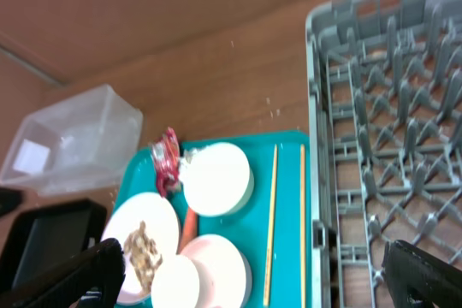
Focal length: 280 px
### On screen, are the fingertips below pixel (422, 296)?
No.

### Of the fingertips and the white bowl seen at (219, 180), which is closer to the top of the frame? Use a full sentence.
The white bowl seen at (219, 180) is nearer the top of the frame than the fingertips.

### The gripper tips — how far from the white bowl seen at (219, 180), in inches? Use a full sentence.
The white bowl seen at (219, 180) sits 13.7 in from the gripper's fingertips.

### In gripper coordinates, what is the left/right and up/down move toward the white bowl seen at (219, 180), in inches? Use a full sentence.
Aligning the claw with the white bowl seen at (219, 180) in the tool frame takes 2.3 in to the left and 6.0 in down.

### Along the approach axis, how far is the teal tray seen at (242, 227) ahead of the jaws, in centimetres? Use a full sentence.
Along the gripper's pointing direction, the teal tray seen at (242, 227) lies ahead of the fingertips by 27.7 cm.

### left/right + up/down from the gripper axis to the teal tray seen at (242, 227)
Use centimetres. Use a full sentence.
To center the teal tray seen at (242, 227) on the tool axis, the gripper moves 2.0 cm to the left and 21.7 cm down.

